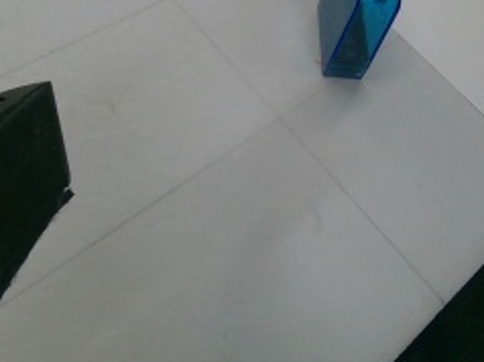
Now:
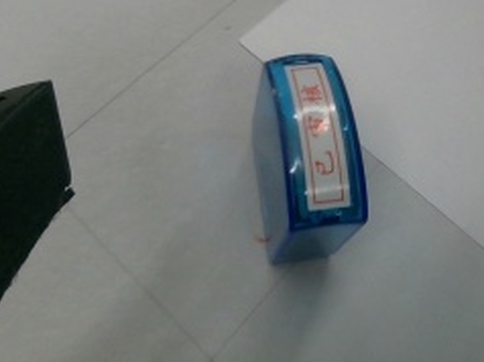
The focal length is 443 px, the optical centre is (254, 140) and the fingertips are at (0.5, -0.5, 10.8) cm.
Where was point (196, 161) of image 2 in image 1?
[279, 13]
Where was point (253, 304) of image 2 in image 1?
[309, 94]
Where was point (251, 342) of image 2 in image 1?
[306, 114]
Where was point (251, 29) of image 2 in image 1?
out of view
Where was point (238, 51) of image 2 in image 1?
out of view
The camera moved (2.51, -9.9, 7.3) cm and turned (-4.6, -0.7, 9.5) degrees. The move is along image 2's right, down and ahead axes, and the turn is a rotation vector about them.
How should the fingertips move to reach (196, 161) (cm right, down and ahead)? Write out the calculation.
Same point in image 1: (279, 13)
Lens distortion: small
Corrected for the turn = (279, 13) rotated by (4.6, 0.7, -9.5) degrees = (260, -29)
Shift in y = -29 - 161 = -190 px
Pixels from centre = -29 - 140 = -169 px
Depth = (focal length * move down - pixels from centre * move ahead) / shift = (443 * (-9.9) - (-169) * 7.3) / (-190) = (-4385.7 - (-1233.7)) / (-190) = -3152 / (-190) = 16.6 cm
Right of the camera = (x - centre x) * depth / focal length = (196 - 254) * 16.6 / 443 = -2.2 cm
Down from the camera = (y - centre y) * depth / focal length = (161 - 140) * 16.6 / 443 = 0.8 cm
From the fingertips = (right, down, depth) - fingertips = (-2.2, 0.8, 16.6) - (0.5, -0.5, 10.8) = (-2.7, 1.3, 5.8) cm
If I closed now, would that point be between the fingertips? no
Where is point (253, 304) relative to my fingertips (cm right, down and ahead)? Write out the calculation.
Same point in image 1: (309, 94)
Lens distortion: small
Corrected for the turn = (309, 94) rotated by (4.6, 0.7, -9.5) degrees = (304, 49)
Shift in y = 49 - 304 = -255 px
Pixels from centre = 49 - 140 = -91 px
Depth = (focal length * move down - pixels from centre * move ahead) / shift = (443 * (-9.9) - (-91) * 7.3) / (-255) = (-4385.7 - (-664.3)) / (-255) = -3721.4 / (-255) = 14.6 cm
Right of the camera = (x - centre x) * depth / focal length = (253 - 254) * 14.6 / 443 = 0.0 cm
Down from the camera = (y - centre y) * depth / focal length = (304 - 140) * 14.6 / 443 = 5.4 cm
From the fingertips = (right, down, depth) - fingertips = (0.0, 5.4, 14.6) - (0.5, -0.5, 10.8) = (-0.5, 5.9, 3.8) cm
If I closed now, would that point be between the fingertips? no
